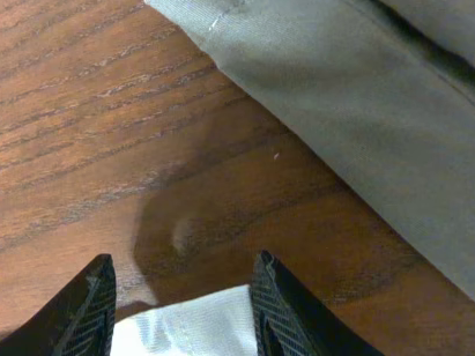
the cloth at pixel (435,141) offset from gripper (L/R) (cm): right 5.7
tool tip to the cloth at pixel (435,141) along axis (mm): 5
